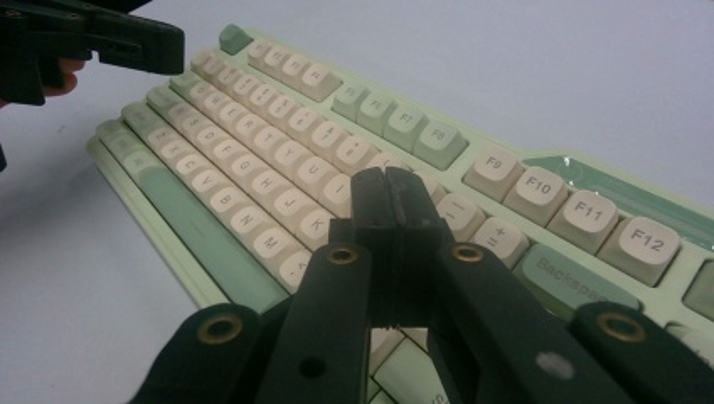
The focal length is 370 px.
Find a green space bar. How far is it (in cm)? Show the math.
Location: (246, 281)
Endpoints: (194, 254), (223, 226)
Span in pixels = sqrt((223 - 194)^2 + (254 - 226)^2) = 40 px
True span ≈ 1.7 cm
Distance from the camera = focal length * true span / span in pixels = 370 * 1.7 / 40 = 15.7 cm
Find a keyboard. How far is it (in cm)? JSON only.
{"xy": [229, 155], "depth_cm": 19.1}
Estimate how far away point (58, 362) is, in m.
0.174
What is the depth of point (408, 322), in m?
0.083
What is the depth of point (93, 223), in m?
0.222
